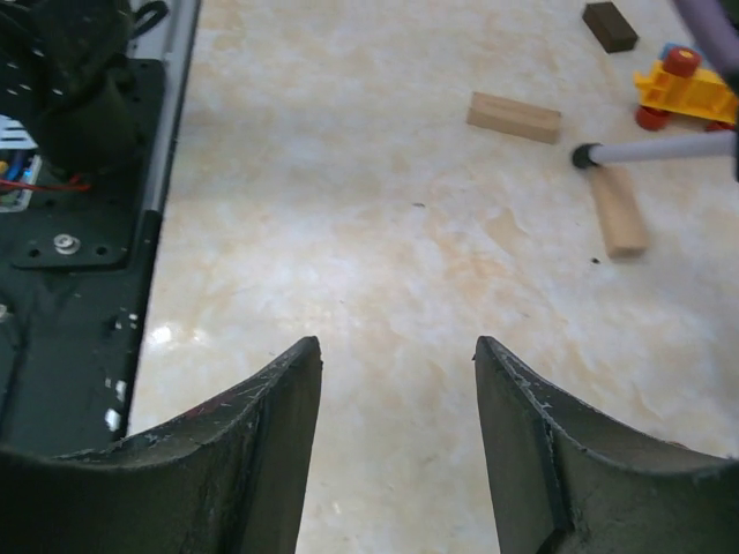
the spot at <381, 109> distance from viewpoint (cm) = 41.9
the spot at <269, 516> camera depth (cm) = 9.4
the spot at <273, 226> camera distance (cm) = 35.9
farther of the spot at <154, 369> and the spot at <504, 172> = spot at <504, 172>
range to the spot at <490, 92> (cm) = 43.2
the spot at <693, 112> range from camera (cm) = 39.7
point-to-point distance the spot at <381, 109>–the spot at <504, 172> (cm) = 11.6
